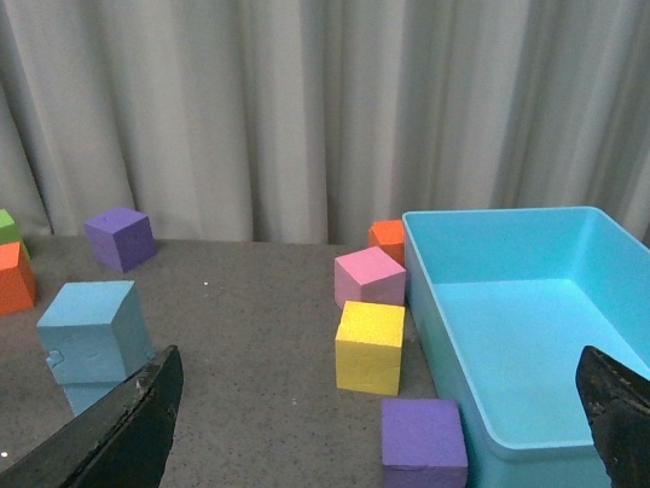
[request] How far from the camera would you say the teal bin at (512, 487) is (meters)? Answer in JSON.
[reply] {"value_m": 0.312}
[request] Distance from camera to pixel (40, 237) minus distance to pixel (189, 335): what is it (meters)? Answer in JSON.
[reply] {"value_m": 0.197}
[request] Is the gap between the camera and pixel (346, 85) smaller than 0.4 meters? Answer in JSON.
[reply] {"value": false}
[request] What's the camera depth reading for pixel (353, 255) (meters)? Answer in JSON.
[reply] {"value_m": 0.557}
[request] Pixel (92, 17) — depth (meters)? Answer in JSON.
[reply] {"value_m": 0.590}
[request] how far is it pixel (40, 237) to the teal bin at (512, 487)
Use meters. Answer in JSON.
[reply] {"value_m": 0.718}
[request] Is pixel (110, 343) less than 0.2 meters away from where the picture was taken? Answer in JSON.
[reply] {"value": false}
[request] How far is pixel (614, 441) from where the picture was taken (meters)? Answer in JSON.
[reply] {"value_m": 0.087}
